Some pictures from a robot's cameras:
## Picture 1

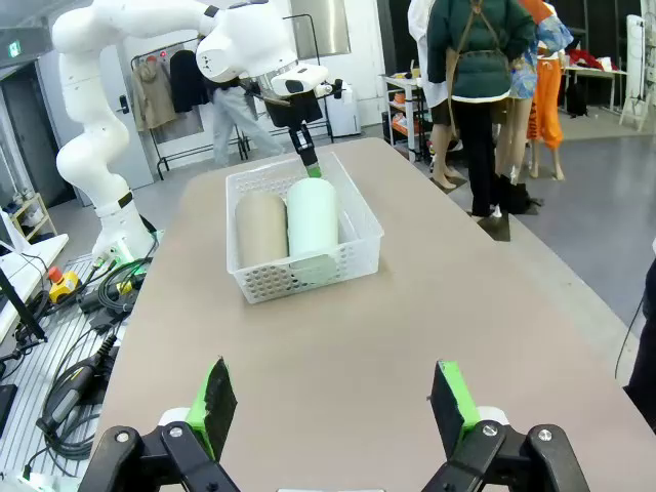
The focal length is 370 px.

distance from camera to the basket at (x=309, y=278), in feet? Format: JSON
{"answer_ft": 1.7}
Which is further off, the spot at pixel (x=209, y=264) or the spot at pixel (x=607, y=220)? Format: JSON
{"answer": "spot at pixel (x=607, y=220)"}
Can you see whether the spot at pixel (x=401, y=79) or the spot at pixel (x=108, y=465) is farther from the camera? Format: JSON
{"answer": "spot at pixel (x=401, y=79)"}
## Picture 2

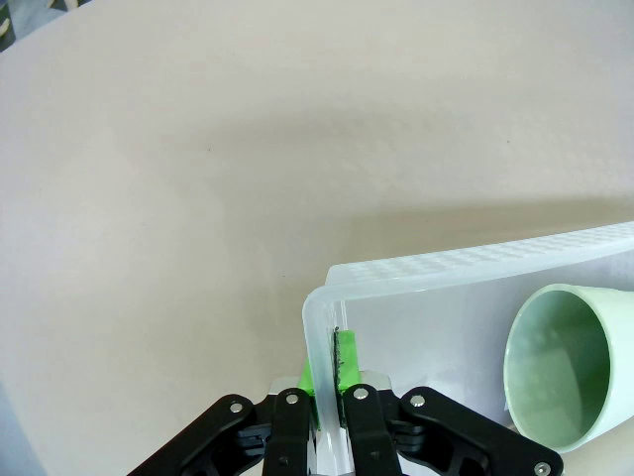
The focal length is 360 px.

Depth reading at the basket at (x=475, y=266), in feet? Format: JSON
{"answer_ft": 0.4}
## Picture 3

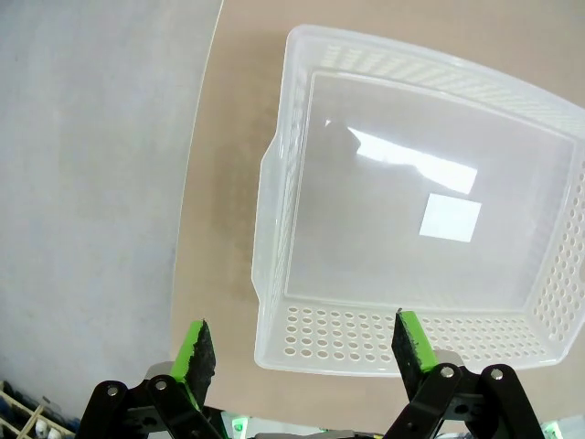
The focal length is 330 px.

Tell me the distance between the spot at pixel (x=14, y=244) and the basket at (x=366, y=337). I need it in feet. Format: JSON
{"answer_ft": 5.9}
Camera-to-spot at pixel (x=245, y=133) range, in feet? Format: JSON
{"answer_ft": 0.8}
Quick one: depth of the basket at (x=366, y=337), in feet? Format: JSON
{"answer_ft": 0.8}
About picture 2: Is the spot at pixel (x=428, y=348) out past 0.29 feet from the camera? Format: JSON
{"answer": true}
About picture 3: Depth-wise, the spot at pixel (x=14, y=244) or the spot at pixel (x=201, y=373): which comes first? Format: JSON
{"answer": "spot at pixel (x=201, y=373)"}
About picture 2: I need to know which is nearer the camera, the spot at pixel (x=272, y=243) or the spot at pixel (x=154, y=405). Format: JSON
{"answer": "spot at pixel (x=272, y=243)"}
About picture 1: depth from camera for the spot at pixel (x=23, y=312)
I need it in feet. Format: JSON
{"answer_ft": 1.8}
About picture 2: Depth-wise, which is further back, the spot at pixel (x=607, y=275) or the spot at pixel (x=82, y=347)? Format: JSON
{"answer": "spot at pixel (x=82, y=347)"}
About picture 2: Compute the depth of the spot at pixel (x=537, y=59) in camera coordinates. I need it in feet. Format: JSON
{"answer_ft": 0.6}
